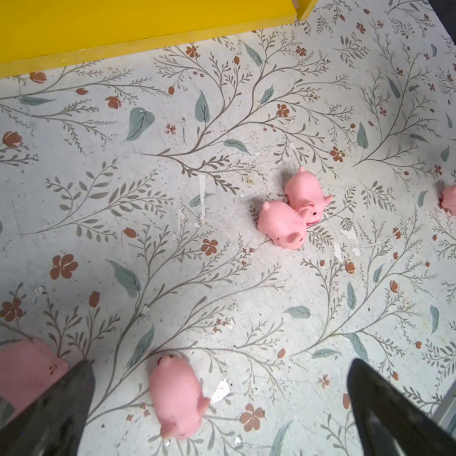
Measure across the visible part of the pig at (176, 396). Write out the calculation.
Actual span ≈ 3.0 cm
Edges: (153, 403), (202, 390)
Span in the image = √((202 − 153)² + (403 − 390)²) = 51 px
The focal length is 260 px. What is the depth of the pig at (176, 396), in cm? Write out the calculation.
Distance = focal length × actual span / span in the image = 260 × 3.0 / 51 = 15.3 cm
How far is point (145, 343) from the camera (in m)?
0.179
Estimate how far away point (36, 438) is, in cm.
6.6
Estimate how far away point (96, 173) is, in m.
0.195
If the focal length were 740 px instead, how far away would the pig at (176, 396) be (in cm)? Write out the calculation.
Distance = focal length × actual span / span in the image = 740 × 3.0 / 51 = 43.5 cm
